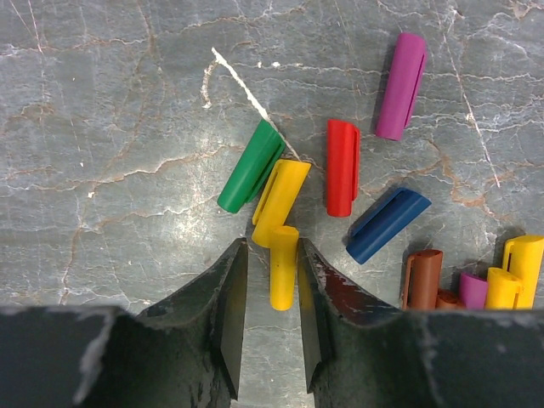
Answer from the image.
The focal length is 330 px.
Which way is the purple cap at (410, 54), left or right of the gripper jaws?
right
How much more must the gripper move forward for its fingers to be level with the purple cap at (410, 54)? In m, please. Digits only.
0.049
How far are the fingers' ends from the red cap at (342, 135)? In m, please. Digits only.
0.057
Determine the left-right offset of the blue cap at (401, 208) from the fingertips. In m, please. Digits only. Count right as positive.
0.057
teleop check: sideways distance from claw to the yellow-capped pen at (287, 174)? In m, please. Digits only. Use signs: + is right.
0.007
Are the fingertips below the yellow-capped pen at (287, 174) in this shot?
yes
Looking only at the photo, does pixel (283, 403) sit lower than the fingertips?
yes
